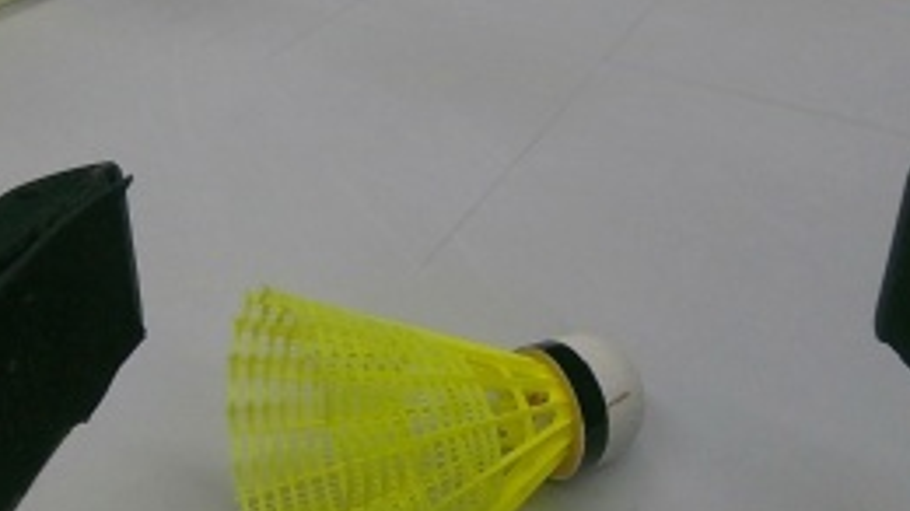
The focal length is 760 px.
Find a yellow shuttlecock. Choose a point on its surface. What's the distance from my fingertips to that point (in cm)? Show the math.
Where the fingertips would meet: pixel (503, 212), depth ≈ 11.2 cm
Yellow shuttlecock: pixel (421, 439), depth ≈ 11.6 cm
Forward = object depth − fingertip depth = 11.6 − 11.2 = 0.4 cm
Right of the fingertips ≈ -1.2 cm
Down from the fingertips ≈ 3.5 cm
Straight-line distance = √(forward² + right² + down²) = √(0.4² + (-1.2)² + 3.5²) = 3.7 cm
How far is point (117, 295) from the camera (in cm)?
8.2
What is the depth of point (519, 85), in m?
0.287
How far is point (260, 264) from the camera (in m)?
0.214
